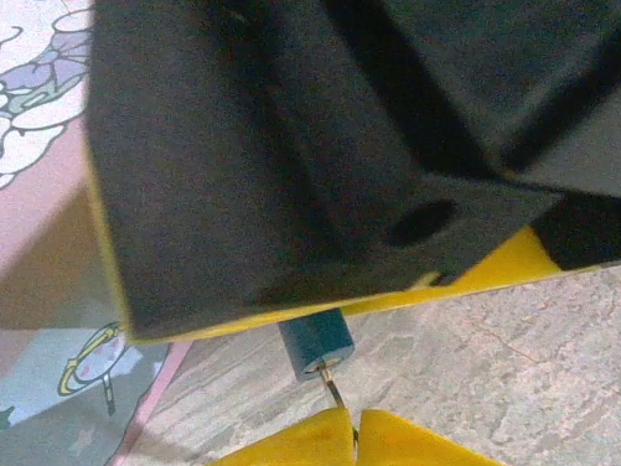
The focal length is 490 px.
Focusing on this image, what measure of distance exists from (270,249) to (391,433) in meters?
0.05

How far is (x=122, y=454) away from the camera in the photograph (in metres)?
0.13

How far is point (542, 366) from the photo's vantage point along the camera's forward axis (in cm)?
13.3

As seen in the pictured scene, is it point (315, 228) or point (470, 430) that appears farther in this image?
point (470, 430)

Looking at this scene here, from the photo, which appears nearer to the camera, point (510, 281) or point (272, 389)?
point (510, 281)

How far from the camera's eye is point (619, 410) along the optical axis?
12.4cm

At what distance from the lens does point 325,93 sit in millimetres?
36

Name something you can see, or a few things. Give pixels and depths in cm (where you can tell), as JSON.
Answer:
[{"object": "key", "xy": [331, 388]}, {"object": "padlock", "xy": [315, 342], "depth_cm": 8.5}]

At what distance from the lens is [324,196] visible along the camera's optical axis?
0.127ft

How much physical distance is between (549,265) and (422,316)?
0.07 metres

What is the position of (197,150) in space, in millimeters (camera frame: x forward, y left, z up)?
(42, 9, 7)

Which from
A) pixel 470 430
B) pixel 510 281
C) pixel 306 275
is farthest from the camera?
pixel 470 430

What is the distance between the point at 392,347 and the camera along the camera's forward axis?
139 mm

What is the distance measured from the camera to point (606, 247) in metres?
0.07

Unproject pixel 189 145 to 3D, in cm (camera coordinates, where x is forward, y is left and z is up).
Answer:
(4.3, 1.0, 0.7)

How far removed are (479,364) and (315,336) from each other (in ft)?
0.23

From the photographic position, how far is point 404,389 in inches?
5.18
